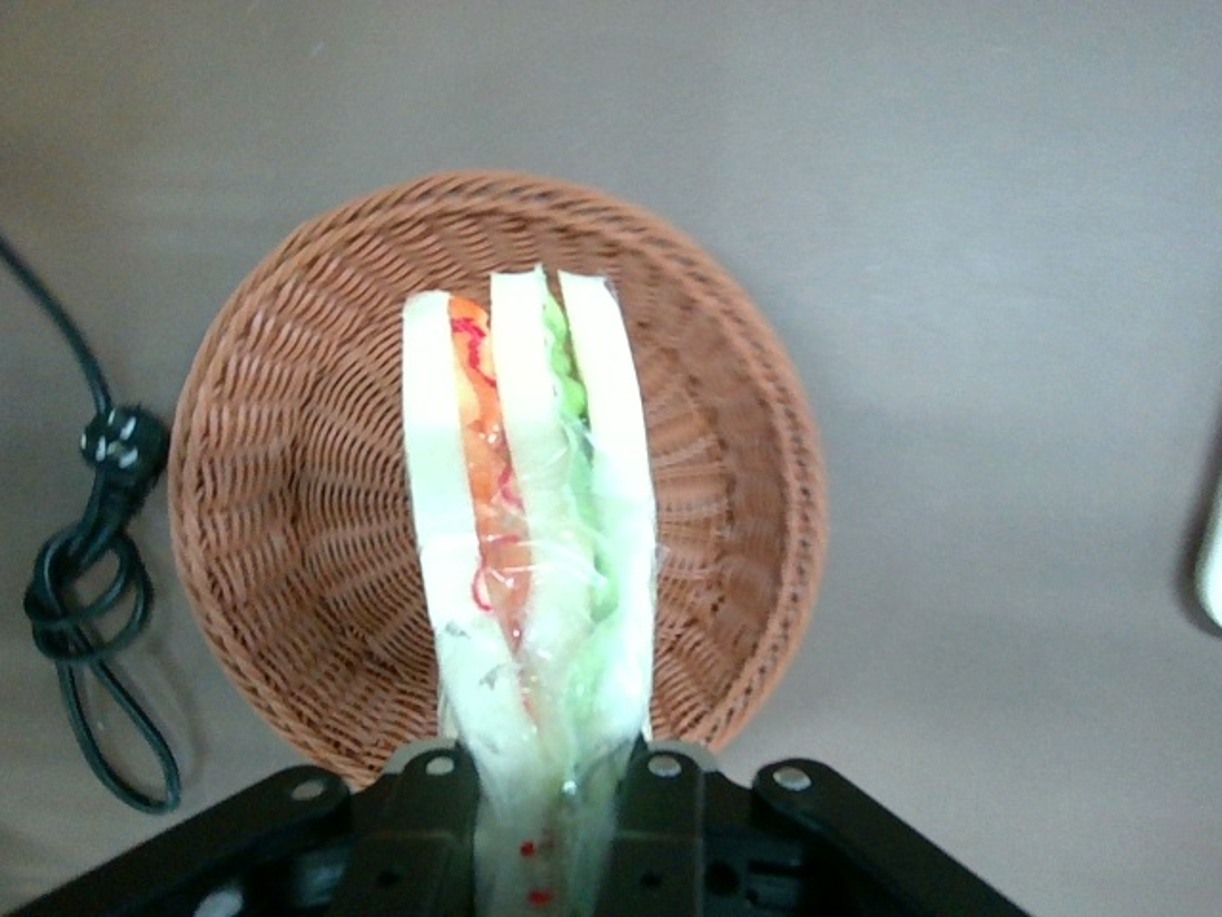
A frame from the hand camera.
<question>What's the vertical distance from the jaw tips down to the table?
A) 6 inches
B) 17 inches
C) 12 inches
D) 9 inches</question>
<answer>D</answer>
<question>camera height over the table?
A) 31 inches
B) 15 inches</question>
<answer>B</answer>
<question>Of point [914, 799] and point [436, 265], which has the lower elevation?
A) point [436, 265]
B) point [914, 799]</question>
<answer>B</answer>
